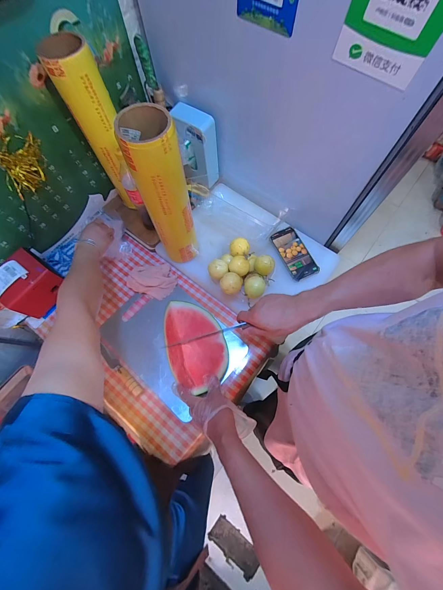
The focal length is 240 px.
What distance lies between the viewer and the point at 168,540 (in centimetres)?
41.8

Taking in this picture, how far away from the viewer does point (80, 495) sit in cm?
24.1

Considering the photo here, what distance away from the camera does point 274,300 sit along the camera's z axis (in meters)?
0.467

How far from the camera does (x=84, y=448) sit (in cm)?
26.9

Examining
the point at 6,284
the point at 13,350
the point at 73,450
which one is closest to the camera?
the point at 73,450

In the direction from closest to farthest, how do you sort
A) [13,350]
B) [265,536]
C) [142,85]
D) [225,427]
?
[265,536] → [225,427] → [142,85] → [13,350]

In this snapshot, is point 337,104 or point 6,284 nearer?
point 337,104

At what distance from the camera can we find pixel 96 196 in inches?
27.98

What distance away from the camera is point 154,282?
662 mm

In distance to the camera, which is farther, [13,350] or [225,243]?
[13,350]

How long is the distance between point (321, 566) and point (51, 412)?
34.3 cm

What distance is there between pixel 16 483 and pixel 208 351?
36.1 centimetres

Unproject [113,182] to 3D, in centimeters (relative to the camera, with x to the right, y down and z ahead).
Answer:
(-29.5, -30.9, 66.2)

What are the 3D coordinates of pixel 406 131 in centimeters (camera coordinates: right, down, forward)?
(30.5, -26.9, 39.8)

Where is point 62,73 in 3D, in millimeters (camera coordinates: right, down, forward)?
(-278, -387, 423)

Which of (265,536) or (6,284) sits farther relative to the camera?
(6,284)

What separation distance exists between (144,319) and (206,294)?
0.183 m

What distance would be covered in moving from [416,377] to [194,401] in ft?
1.171

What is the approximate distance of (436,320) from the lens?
0.233 meters

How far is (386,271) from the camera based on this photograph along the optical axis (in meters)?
0.380

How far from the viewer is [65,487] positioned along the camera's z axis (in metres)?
0.237

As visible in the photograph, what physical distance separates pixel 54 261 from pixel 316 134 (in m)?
0.735

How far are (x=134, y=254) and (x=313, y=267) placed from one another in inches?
20.37
